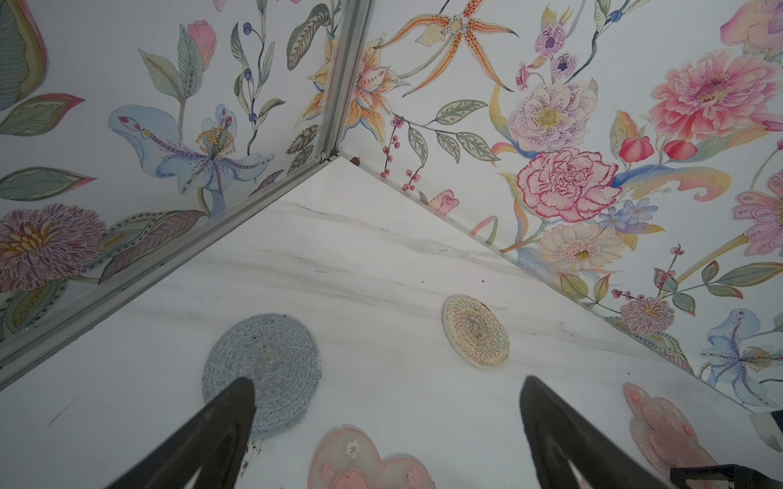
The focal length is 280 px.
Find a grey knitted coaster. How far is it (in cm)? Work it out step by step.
Position in the image: (262, 364)
Edge pixels: (222, 336), (307, 408)
Apparent size = sqrt((307 - 222)**2 + (408 - 336)**2) = 111 px
Physical size ~ 10.8 cm
Depth = focal length * physical size / apparent size = 280 * 10.8 / 111 = 27.2 cm
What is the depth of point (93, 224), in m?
0.27
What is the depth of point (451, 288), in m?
0.44
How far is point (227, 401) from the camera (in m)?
0.08
